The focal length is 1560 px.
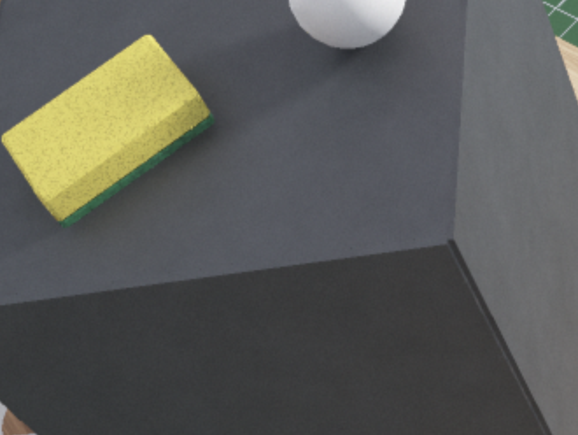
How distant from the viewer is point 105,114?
35.38 inches

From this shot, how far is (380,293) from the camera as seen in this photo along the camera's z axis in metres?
0.83

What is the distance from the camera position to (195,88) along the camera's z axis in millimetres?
926

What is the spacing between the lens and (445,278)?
2.661 ft

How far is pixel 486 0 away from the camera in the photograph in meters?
0.93

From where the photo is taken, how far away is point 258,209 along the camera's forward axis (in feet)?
2.79

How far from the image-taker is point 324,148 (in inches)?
33.80
